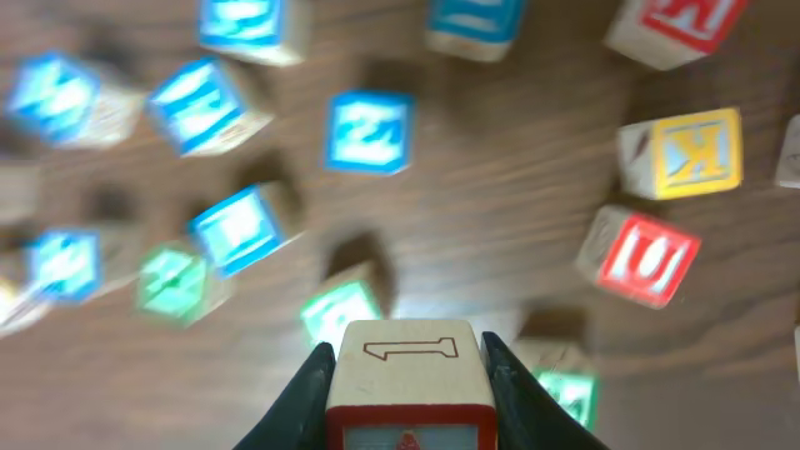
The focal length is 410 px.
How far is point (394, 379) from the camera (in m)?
0.076
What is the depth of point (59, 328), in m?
0.238
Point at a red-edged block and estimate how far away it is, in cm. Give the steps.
Pixel: (693, 20)
Opposite edges: (645, 26), (731, 26)
Size in the image = 731 − 645 = 86 px
Actual size ≈ 2.9 cm
Depth = focal length × actual size / size in the image = 410 × 2.9 / 86 = 13.8 cm
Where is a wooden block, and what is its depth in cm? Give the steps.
Pixel: (409, 398)
Opposite edges: (331, 385), (489, 385)
Size in the image = 489 − 331 = 158 px
Actual size ≈ 2.9 cm
Depth = focal length × actual size / size in the image = 410 × 2.9 / 158 = 7.5 cm
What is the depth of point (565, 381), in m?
0.175
